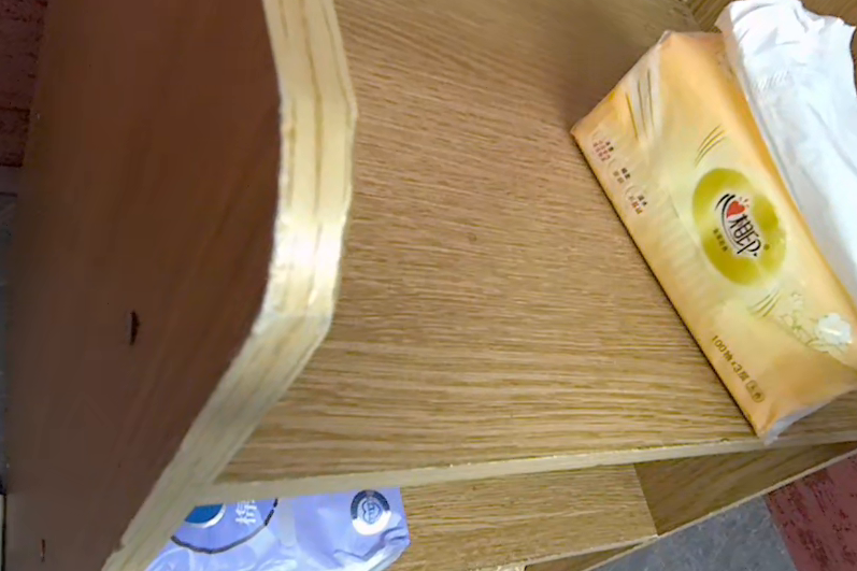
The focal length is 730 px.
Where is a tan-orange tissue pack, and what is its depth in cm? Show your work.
Pixel: (673, 144)
Opposite edges: (636, 64), (812, 409)
Size in the image = √((812 - 636)² + (409 - 64)²) = 387 px
True size ≈ 12.7 cm
Depth = focal length × true size / size in the image = 730 × 12.7 / 387 = 24.0 cm
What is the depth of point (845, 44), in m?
0.251
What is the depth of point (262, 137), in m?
0.094
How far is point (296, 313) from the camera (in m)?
0.094
